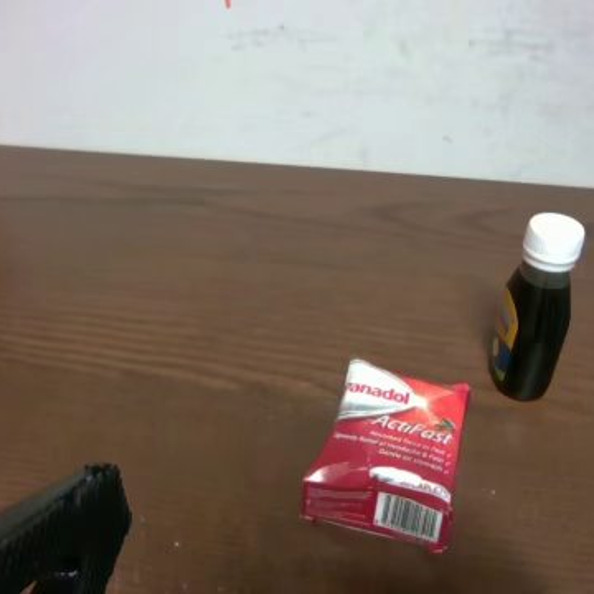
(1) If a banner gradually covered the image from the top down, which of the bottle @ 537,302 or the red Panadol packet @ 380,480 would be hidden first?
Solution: the bottle
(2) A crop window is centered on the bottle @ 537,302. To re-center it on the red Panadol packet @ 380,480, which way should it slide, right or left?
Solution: left
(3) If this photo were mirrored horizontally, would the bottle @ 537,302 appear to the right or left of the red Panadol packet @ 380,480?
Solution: left
